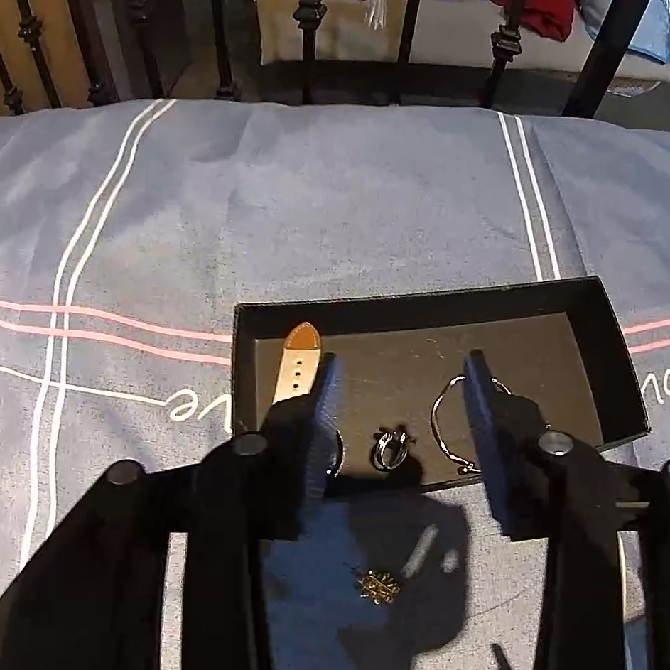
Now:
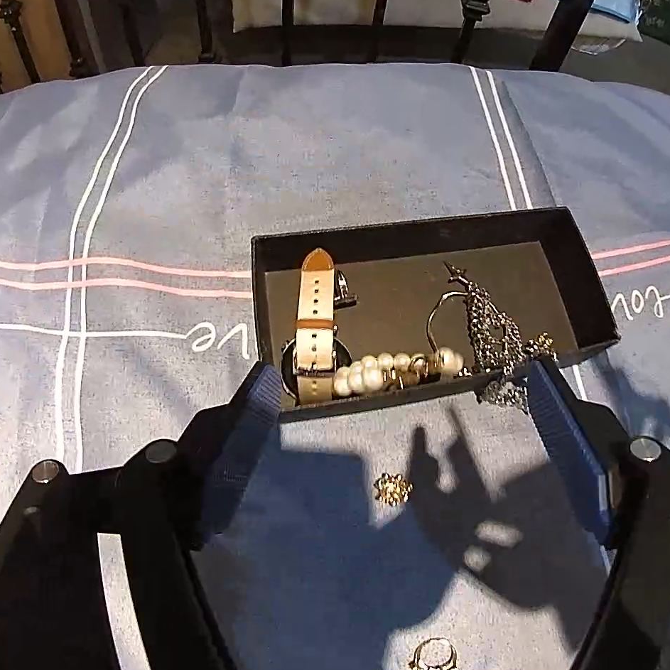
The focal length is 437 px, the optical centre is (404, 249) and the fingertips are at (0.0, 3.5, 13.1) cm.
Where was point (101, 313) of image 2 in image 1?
[81, 367]
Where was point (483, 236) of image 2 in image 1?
[502, 308]
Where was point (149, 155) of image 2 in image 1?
[144, 198]
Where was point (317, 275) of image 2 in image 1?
[300, 355]
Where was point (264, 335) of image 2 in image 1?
[244, 412]
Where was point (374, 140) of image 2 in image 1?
[388, 193]
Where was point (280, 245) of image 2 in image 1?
[266, 315]
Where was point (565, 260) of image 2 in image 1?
[593, 336]
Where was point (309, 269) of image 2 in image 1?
[292, 347]
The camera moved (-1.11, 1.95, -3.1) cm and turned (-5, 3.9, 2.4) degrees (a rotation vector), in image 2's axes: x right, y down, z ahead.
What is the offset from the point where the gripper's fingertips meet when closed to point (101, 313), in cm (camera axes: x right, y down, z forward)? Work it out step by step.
Match in image 1: (81, 367)
Lens distortion: too large to triangulate
Estimated depth ≈ 21.4 cm
Right of the camera ≈ -18.1 cm
Down from the camera ≈ 3.8 cm
From the fingertips = (right, down, depth) - fingertips = (-18.1, 3.8, 21.4) - (0.0, 3.5, 13.1) = (-18.1, 0.3, 8.3) cm
Between the fingers? no
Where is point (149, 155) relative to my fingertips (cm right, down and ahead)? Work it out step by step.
Match in image 1: (144, 198)
Lens distortion: significant, but it mostly cancels in the depth
Corrected for the turn = (144, 198) rotated by (5, -3.9, -2.4) degrees = (95, 168)
Shift in x = 95 - 149 = -54 px
Pixels from centre = 95 - 404 = -309 px
Depth = (focal length * move right - pixels from centre * move ahead) / shift = (437 * (-1.11) - (-309) * (-3.1)) / (-54) = (-485.07 - 957.9) / (-54) = -1442.97 / (-54) = 26.7 cm
Right of the camera ≈ -18.1 cm
Down from the camera ≈ -6.7 cm
From the fingertips = (right, down, depth) - fingertips = (-18.1, -6.7, 26.7) - (0.0, 3.5, 13.1) = (-18.1, -10.2, 13.6) cm
Between the fingers? no
